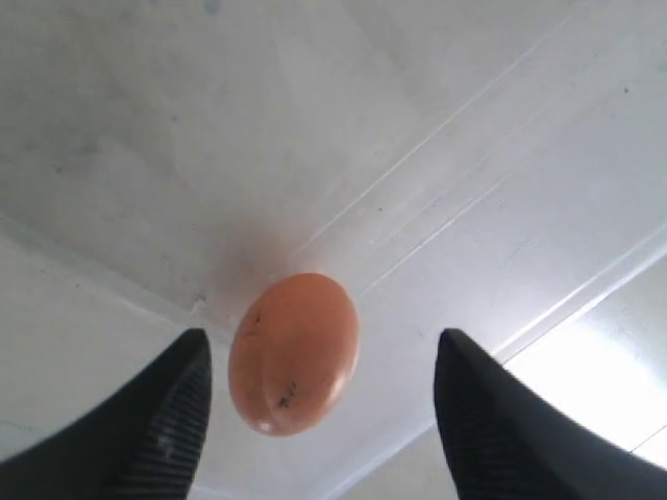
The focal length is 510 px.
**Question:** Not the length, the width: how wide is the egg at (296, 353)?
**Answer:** Looks like 4.0 cm.

